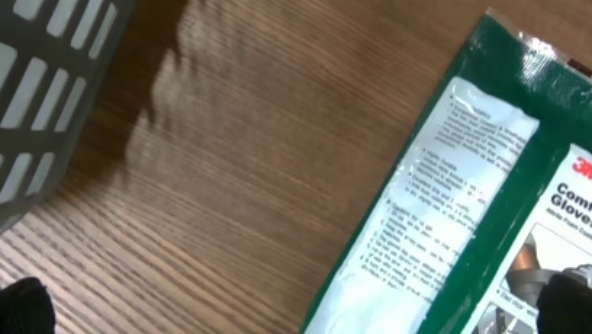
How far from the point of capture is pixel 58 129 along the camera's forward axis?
20.7 cm

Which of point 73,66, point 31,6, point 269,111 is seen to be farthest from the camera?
point 269,111

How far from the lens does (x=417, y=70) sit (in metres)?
0.263

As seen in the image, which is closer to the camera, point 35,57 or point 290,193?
point 35,57

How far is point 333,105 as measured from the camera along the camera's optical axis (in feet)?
0.863

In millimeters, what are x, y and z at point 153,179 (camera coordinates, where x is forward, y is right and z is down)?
(263, -79, 7)

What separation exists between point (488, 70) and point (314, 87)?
9.8cm

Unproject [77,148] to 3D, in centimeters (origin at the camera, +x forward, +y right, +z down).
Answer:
(26.3, -12.2, -1.0)

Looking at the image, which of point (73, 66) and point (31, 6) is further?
point (73, 66)

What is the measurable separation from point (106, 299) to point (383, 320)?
149 millimetres

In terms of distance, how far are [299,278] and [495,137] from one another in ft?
0.427

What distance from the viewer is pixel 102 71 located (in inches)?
9.18

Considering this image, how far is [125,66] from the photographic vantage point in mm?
263

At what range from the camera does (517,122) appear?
25.1cm

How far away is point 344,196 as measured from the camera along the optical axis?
262 mm

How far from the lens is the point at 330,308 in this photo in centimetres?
24.4

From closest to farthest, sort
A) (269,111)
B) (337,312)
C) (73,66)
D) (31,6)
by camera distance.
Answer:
(31,6) → (73,66) → (337,312) → (269,111)

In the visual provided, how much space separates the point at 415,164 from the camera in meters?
0.251

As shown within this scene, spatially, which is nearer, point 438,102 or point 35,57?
point 35,57

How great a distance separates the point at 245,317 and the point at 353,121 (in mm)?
122

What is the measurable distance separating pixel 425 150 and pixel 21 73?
0.190 metres

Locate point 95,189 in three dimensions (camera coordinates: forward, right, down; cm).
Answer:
(26.3, -11.2, 1.2)
